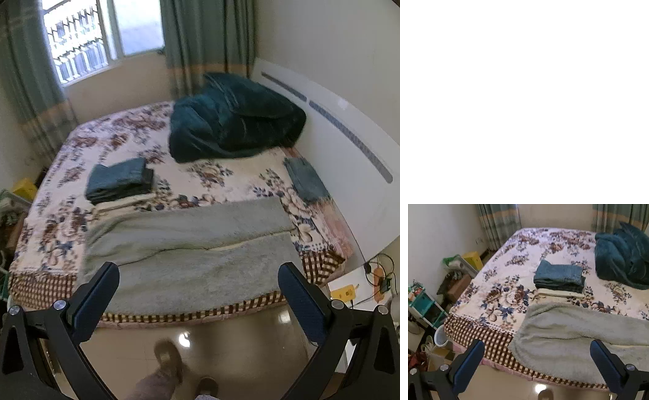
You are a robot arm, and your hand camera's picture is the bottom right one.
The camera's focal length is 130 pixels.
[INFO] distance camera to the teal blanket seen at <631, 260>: 68 cm
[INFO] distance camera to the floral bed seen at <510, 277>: 98 cm
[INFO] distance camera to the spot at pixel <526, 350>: 58 cm
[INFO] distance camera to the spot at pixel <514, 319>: 73 cm
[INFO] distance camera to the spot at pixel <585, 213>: 134 cm
